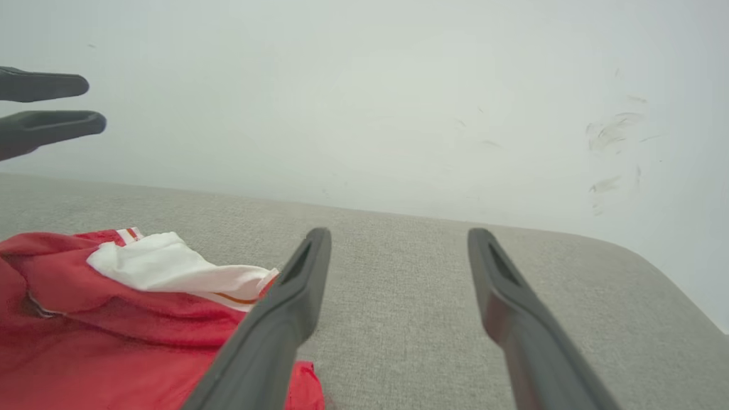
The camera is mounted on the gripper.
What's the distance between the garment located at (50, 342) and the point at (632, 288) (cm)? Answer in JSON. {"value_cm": 49.1}
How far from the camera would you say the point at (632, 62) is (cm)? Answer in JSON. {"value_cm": 48.1}
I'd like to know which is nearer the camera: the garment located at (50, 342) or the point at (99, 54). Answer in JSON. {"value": "garment located at (50, 342)"}
